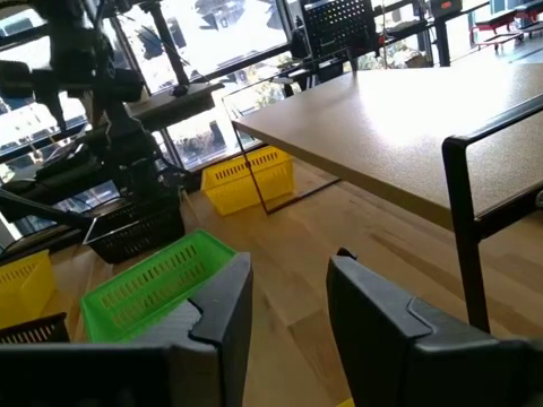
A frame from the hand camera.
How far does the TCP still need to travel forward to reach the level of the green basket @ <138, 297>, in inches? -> roughly 10.0 in
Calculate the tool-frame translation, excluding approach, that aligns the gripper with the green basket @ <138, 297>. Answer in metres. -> 0.144 m to the left; 0.188 m down
